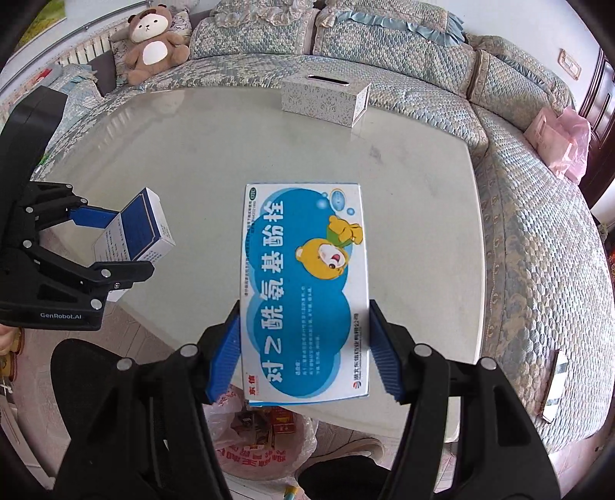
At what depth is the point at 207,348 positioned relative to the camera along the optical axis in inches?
2.98

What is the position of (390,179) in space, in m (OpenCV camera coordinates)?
(0.150, -0.122, 0.401)

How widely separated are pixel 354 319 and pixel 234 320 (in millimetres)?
54

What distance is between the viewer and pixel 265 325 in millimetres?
102

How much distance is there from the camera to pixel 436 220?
35.6 cm

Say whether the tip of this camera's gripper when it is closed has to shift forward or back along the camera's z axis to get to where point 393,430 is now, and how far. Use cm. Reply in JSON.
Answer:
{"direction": "forward", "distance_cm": 7.1}

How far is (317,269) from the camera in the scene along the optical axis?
0.110 m

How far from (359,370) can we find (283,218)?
0.082 metres

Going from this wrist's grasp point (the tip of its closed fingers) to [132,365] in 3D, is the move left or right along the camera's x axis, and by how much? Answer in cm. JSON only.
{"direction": "left", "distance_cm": 6.2}

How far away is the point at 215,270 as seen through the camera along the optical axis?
0.991 feet

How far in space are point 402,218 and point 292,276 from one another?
0.980 ft

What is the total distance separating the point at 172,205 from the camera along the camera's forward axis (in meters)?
0.362

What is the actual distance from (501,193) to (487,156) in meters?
0.246

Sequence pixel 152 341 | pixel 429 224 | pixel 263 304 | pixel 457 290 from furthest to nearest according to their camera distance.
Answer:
1. pixel 152 341
2. pixel 429 224
3. pixel 457 290
4. pixel 263 304

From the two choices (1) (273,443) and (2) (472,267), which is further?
(1) (273,443)

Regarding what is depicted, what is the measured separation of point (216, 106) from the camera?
0.557 m

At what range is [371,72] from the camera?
91.5 centimetres

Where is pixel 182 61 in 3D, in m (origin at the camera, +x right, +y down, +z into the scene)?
(-0.910, -1.337, 1.123)

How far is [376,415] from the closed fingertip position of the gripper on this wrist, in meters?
0.194

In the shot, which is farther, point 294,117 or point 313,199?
point 294,117

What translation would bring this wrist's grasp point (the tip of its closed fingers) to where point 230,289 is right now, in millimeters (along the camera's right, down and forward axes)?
(-101, 19, 160)

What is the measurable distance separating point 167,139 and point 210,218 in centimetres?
33.3

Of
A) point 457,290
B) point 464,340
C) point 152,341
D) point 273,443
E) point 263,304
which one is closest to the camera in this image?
point 263,304

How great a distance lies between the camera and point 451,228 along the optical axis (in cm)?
34.9

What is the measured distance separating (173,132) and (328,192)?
0.587 metres

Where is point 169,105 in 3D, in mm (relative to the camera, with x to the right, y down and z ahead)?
(-474, -482, 599)

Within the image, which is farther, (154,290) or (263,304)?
(154,290)
